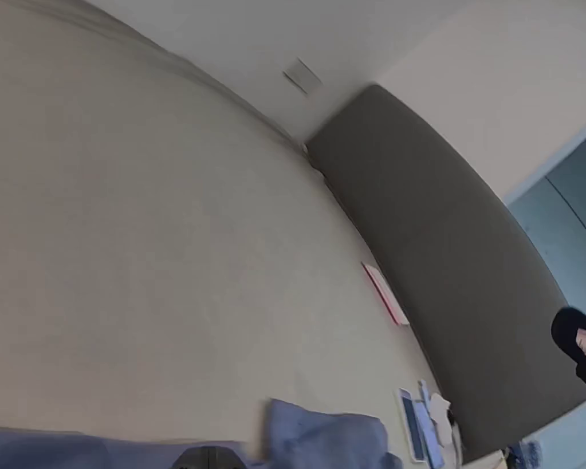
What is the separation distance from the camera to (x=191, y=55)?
1.127 metres

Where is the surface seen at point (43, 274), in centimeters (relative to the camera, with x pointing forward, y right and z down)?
(18.6, -17.8, 2.1)

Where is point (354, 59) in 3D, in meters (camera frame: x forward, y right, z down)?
(1.419, 0.321, -0.822)

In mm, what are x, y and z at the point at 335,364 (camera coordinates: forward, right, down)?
(456, 70, 187)

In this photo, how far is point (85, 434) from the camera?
0.137 metres

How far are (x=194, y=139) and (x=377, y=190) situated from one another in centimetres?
87.7

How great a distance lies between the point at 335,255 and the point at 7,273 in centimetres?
71.9

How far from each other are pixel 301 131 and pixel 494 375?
132.9cm

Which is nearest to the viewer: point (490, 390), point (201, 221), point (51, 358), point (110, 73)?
point (51, 358)

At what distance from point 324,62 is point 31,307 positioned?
150.9 cm

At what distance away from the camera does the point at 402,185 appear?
1245mm

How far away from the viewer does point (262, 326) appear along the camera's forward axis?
0.366 m

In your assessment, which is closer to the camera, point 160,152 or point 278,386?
point 278,386

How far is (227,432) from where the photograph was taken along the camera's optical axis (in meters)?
0.226

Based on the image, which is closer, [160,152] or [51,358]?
[51,358]

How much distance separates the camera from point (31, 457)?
99 millimetres

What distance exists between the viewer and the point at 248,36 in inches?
45.96

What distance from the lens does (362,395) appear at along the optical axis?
1.524 feet

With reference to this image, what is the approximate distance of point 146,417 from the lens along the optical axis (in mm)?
180

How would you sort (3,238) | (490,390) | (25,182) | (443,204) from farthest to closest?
(443,204), (490,390), (25,182), (3,238)

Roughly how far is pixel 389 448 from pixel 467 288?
0.702m

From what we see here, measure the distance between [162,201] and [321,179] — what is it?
1.120 m

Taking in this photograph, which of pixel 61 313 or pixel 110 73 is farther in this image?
pixel 110 73
